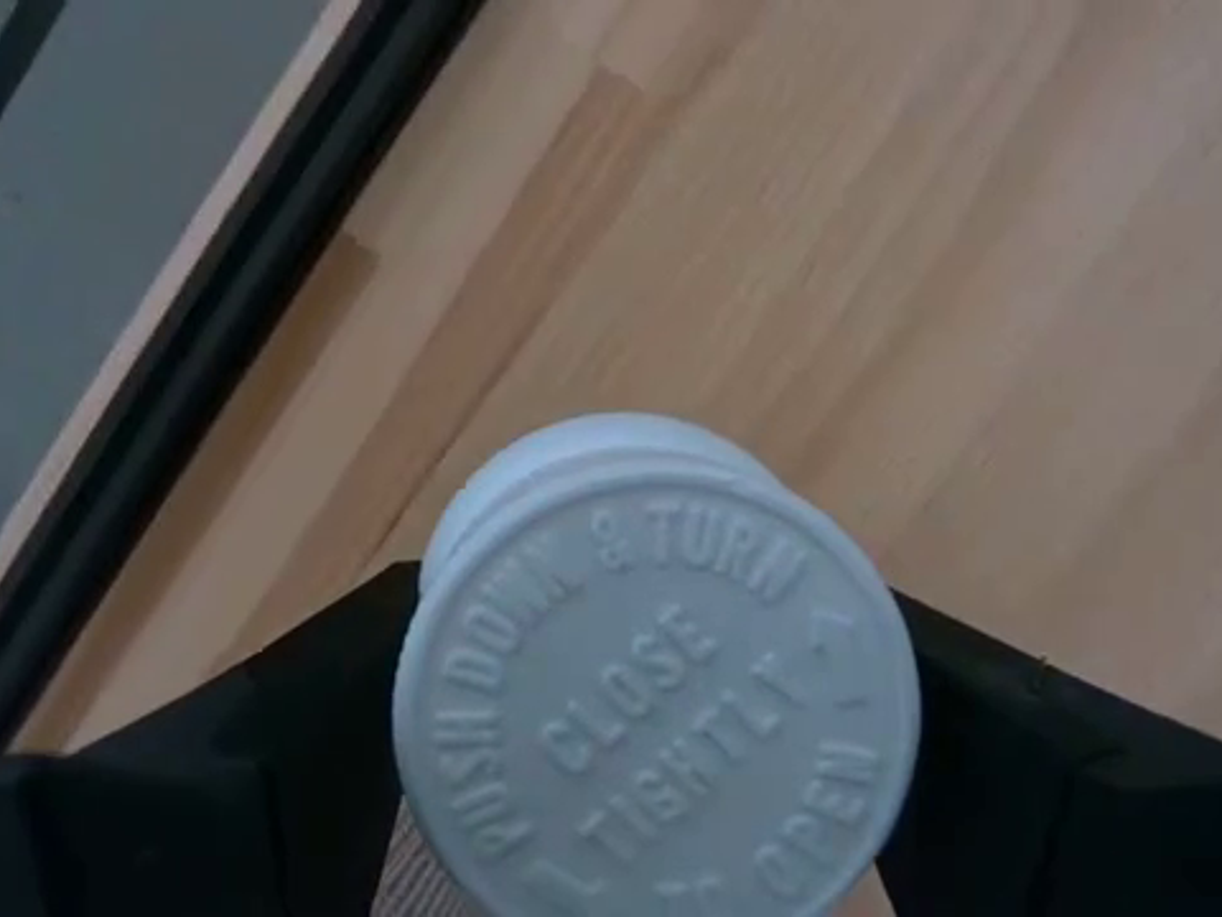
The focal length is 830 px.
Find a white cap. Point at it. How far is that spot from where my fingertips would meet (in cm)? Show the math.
Where the fingertips would meet: at (629, 610), depth ≈ 11.0 cm
White cap: at (658, 699), depth ≈ 7.0 cm
Ahead = object depth - fingertip depth = 7.0 - 11.0 = -4.0 cm
Right of the fingertips ≈ -0.1 cm
Down from the fingertips ≈ 0.1 cm
Distance = √(ahead² + right² + down²) = √((-4.0)² + (-0.1)² + 0.1²) = 4.0 cm
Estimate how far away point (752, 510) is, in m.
0.070
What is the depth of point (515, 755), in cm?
7.0
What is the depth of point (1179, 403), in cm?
15.6
